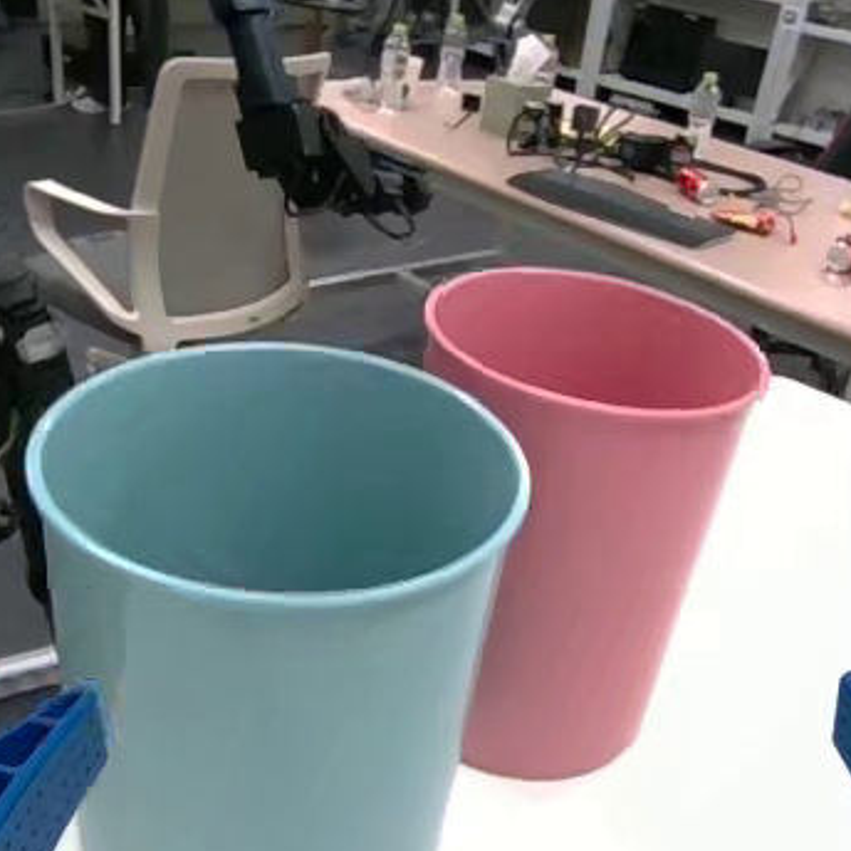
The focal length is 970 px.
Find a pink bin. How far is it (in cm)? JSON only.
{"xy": [629, 426], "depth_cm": 39.1}
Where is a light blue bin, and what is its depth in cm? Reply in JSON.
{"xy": [283, 619], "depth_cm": 26.1}
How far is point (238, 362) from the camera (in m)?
0.39
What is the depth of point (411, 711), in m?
0.31
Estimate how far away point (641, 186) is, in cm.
209.2
